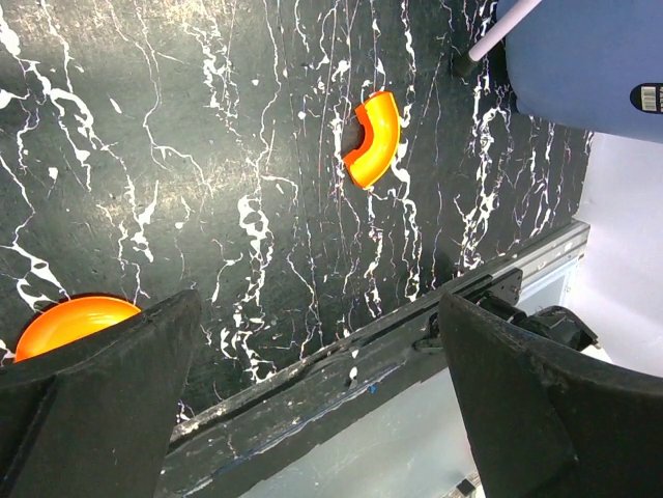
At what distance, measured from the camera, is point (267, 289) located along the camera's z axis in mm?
390

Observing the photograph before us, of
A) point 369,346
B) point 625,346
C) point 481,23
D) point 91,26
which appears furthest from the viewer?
point 625,346

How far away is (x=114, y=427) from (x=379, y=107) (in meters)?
0.34

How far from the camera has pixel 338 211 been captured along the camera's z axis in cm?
40.2

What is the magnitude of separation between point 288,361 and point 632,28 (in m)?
0.42

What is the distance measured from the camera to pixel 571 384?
2.87 inches

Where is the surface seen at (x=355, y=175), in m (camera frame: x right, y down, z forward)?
(0.030, -0.072, 0.384)

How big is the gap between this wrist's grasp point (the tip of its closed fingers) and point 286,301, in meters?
0.26

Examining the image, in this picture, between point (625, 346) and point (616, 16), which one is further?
point (625, 346)

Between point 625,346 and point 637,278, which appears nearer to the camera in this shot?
point 637,278

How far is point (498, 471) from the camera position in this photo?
10.1 centimetres

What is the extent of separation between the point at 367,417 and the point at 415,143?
1.216ft

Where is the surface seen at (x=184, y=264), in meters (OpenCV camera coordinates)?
(-0.115, 0.010, 0.335)

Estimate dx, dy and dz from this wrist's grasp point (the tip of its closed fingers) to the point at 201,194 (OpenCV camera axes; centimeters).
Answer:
(-9.5, -6.4, 17.1)

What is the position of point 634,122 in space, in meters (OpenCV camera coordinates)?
(0.282, -0.117, 0.364)

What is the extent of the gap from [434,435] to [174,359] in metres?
0.68

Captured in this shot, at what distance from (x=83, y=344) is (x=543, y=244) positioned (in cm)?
70.8

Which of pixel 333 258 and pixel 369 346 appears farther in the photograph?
pixel 369 346

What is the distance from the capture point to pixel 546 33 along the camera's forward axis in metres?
0.38

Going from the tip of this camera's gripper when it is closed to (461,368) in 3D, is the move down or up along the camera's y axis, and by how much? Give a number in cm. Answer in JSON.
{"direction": "down", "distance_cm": 1.8}

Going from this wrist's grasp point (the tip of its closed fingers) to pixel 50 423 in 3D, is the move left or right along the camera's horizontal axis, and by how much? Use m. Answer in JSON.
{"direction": "left", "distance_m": 0.043}

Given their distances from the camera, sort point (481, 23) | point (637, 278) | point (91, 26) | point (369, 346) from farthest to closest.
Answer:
point (637, 278) → point (369, 346) → point (481, 23) → point (91, 26)

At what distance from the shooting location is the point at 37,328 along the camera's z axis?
28.1 cm

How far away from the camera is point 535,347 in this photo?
94mm

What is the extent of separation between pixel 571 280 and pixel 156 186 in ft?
2.52

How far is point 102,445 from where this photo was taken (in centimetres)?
8.3

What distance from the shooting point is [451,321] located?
13.8 centimetres
